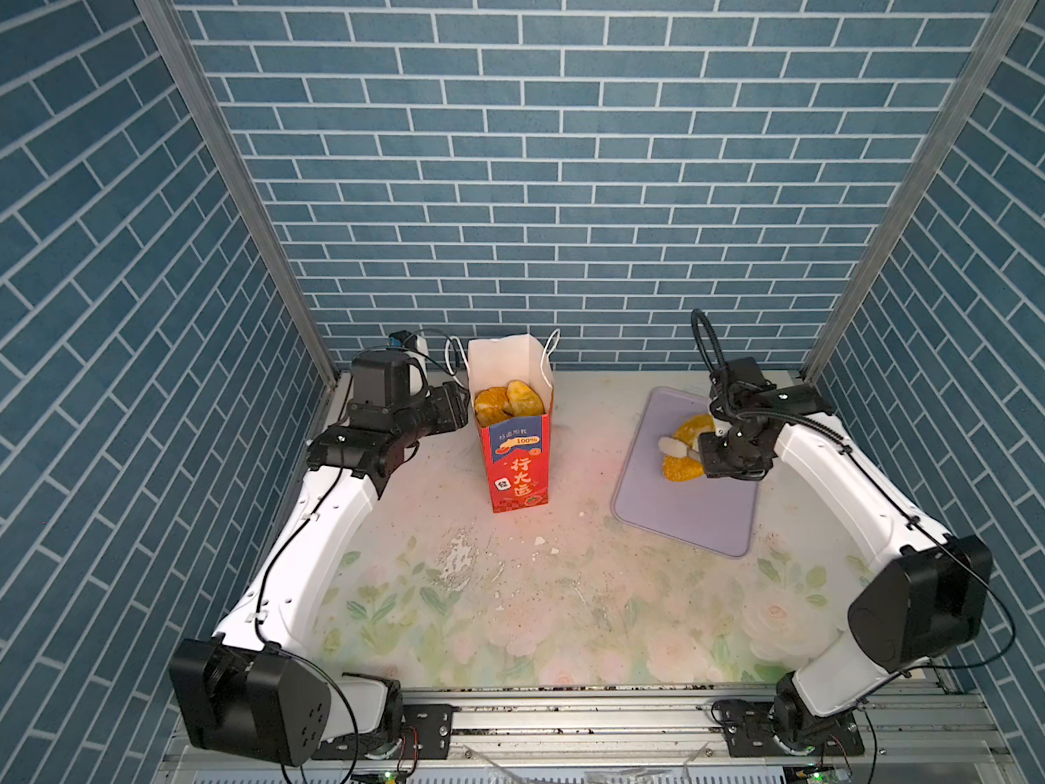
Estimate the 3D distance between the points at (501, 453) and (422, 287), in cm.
47.0
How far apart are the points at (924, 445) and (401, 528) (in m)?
0.977
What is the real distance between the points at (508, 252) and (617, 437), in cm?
45.6
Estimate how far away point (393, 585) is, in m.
0.905
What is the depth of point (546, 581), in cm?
91.0
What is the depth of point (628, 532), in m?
0.968
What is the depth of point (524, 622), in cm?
86.0
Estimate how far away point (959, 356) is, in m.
0.821
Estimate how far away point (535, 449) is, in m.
0.874
